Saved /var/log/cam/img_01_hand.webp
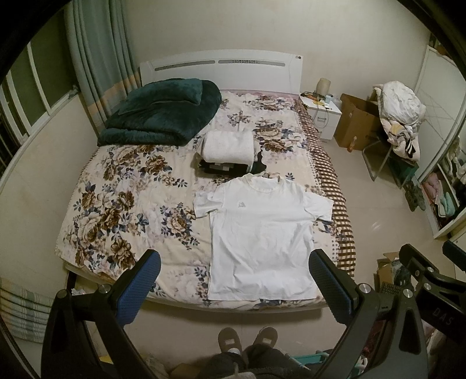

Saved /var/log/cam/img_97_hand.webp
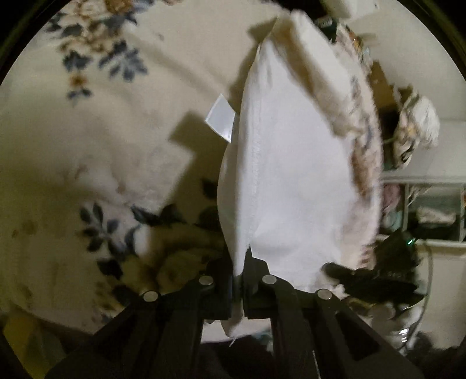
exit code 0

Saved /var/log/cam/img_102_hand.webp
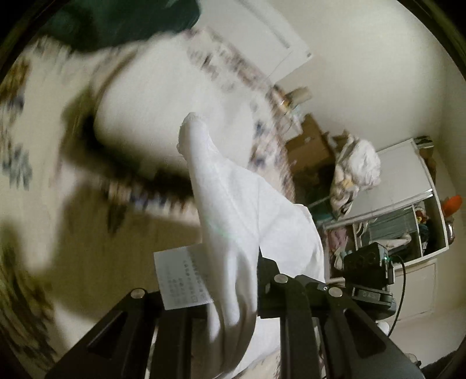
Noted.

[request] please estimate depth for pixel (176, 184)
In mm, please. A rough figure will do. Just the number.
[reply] 356
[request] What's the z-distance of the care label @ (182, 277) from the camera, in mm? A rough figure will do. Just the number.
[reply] 73
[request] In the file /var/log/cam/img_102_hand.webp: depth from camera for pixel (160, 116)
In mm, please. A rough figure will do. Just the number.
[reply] 183
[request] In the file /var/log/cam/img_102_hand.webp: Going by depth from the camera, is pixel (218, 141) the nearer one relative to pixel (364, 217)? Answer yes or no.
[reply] yes
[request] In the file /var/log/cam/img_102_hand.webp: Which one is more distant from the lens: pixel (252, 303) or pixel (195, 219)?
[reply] pixel (195, 219)
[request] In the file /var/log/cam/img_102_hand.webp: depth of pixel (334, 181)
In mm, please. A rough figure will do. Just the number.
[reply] 1631
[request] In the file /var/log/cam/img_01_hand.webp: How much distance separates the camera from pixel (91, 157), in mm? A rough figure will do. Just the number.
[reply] 1139
